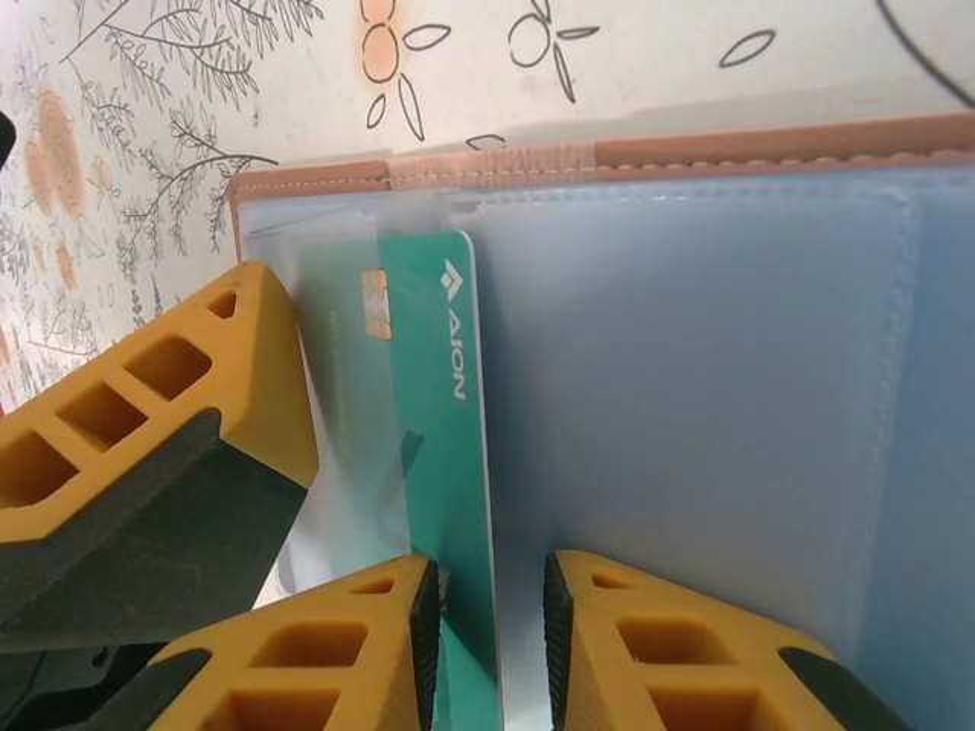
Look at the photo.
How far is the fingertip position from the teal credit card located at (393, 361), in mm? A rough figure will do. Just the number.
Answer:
38
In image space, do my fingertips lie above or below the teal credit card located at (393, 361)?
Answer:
below
